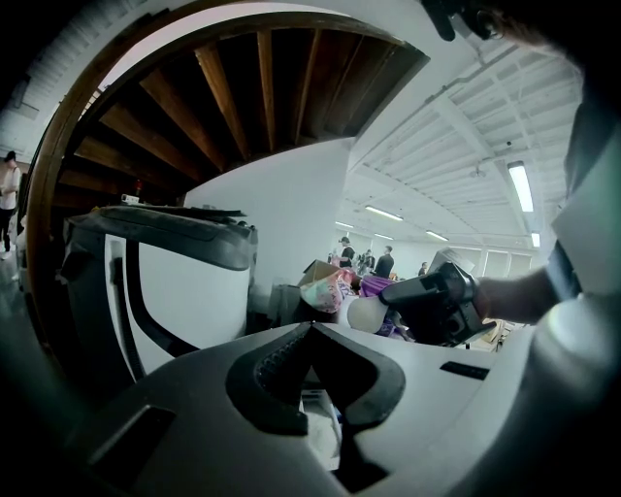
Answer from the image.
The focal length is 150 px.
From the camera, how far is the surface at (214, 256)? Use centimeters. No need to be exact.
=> 32 centimeters
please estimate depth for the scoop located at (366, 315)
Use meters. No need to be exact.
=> 0.17 meters
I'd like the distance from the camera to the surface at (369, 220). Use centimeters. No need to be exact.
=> 442 centimeters
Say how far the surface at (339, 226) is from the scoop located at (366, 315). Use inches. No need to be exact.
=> 185 inches
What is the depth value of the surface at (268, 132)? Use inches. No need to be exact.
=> 41 inches
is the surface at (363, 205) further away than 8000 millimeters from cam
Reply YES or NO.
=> NO
